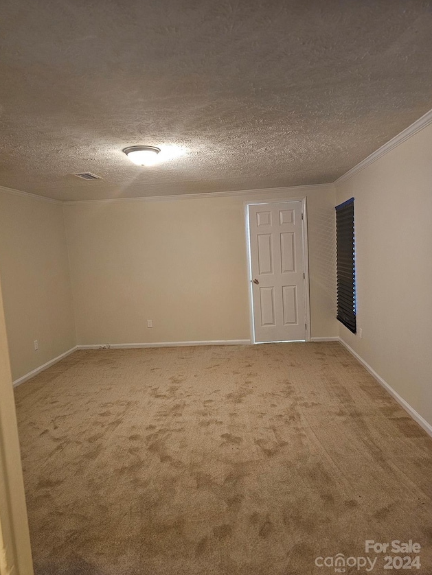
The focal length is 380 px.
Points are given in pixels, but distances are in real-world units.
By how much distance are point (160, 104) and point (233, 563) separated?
2.44 meters

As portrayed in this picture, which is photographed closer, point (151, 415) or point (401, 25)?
point (401, 25)

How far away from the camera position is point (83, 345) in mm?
6165

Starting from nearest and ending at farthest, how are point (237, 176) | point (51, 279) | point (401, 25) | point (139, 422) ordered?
point (401, 25)
point (139, 422)
point (237, 176)
point (51, 279)

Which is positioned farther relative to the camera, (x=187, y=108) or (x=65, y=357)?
(x=65, y=357)

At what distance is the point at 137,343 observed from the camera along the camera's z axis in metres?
6.08

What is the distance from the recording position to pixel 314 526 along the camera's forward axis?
82.9 inches

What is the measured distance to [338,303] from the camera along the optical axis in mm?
5584

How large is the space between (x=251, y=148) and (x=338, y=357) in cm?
302

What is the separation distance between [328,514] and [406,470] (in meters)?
0.72

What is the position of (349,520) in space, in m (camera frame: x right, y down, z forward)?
(0.75, 1.30, 2.13)

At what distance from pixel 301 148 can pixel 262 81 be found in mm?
1495

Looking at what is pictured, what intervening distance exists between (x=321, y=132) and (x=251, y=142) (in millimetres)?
538

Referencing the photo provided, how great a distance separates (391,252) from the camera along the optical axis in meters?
3.46

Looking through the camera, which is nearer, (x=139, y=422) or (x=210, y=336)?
(x=139, y=422)

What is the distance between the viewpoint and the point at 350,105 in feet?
7.55

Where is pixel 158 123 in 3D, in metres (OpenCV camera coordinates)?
(-0.36, -1.04, 2.42)

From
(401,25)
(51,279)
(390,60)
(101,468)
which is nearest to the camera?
(401,25)

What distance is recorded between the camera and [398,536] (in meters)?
2.01

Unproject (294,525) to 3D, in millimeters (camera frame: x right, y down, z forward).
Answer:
(435, 1325, 2119)

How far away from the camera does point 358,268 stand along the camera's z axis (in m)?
4.49

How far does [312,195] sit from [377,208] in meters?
1.83

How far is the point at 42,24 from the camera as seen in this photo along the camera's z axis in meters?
1.35
